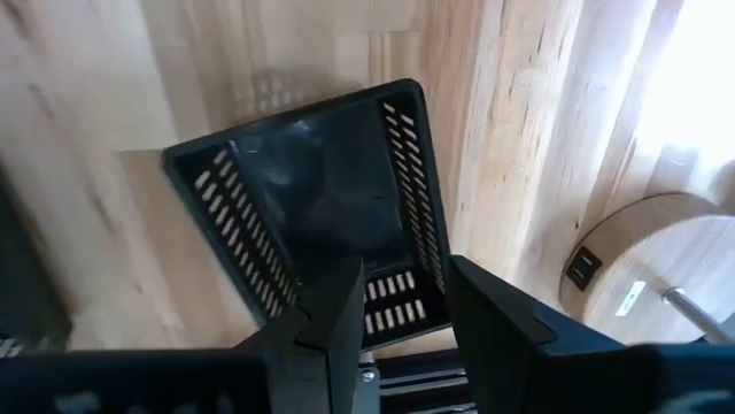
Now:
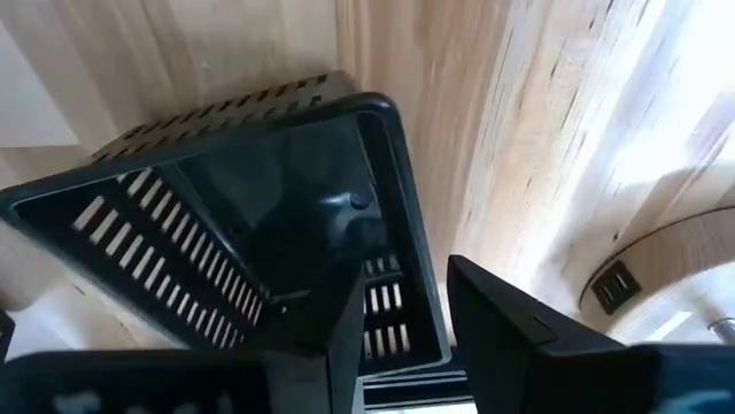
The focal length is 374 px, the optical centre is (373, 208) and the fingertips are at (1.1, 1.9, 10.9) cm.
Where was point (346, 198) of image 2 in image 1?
[368, 189]
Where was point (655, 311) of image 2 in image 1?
[616, 282]
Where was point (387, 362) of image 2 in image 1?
[409, 326]
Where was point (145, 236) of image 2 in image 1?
[229, 207]
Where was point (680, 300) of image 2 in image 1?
[634, 272]
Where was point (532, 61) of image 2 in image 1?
[496, 84]
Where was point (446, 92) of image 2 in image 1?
[441, 106]
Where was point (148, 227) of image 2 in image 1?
[230, 201]
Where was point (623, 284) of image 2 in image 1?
[589, 263]
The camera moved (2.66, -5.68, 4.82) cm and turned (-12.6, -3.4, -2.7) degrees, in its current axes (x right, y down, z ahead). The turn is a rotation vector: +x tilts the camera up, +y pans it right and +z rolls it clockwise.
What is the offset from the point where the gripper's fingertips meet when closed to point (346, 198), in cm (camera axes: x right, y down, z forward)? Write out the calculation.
Same point in image 1: (368, 189)
Lens distortion: small
With the camera's turn undone = (368, 189) rotated by (12.6, 3.4, 2.7) degrees = (393, 104)
Shift in y = 104 - 198 = -94 px
Pixels from centre = 104 - 208 = -104 px
Depth = (focal length * move down - pixels from centre * move ahead) / shift = (374 * (-5.68) - (-104) * 4.82) / (-94) = (-2124.32 - (-501.28)) / (-94) = -1623.04 / (-94) = 17.3 cm
Right of the camera = (x - centre x) * depth / focal length = (346 - 373) * 17.3 / 374 = -1.2 cm
Down from the camera = (y - centre y) * depth / focal length = (198 - 208) * 17.3 / 374 = -0.5 cm
From the fingertips = (right, down, depth) - fingertips = (-1.2, -0.5, 17.3) - (1.1, 1.9, 10.9) = (-2.3, -2.4, 6.4) cm
Would closing now pinch that exact spot? no
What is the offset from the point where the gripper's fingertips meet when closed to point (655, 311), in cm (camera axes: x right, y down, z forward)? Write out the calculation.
Same point in image 1: (616, 282)
Lens distortion: small
With the camera's turn undone = (616, 282) rotated by (12.6, 3.4, 2.7) degrees = (641, 212)
Shift in y = 212 - 311 = -99 px
Pixels from centre = 212 - 208 = 4 px
Depth = (focal length * move down - pixels from centre * move ahead) / shift = (374 * (-5.68) - 4 * 4.82) / (-99) = (-2124.32 - 19.28) / (-99) = -2143.6 / (-99) = 21.7 cm
Right of the camera ~ 16.6 cm
Down from the camera ~ 6.0 cm
From the fingertips = (right, down, depth) - fingertips = (16.6, 6.0, 21.7) - (1.1, 1.9, 10.9) = (15.5, 4.1, 10.8) cm
Would closing now pinch that exact spot? no
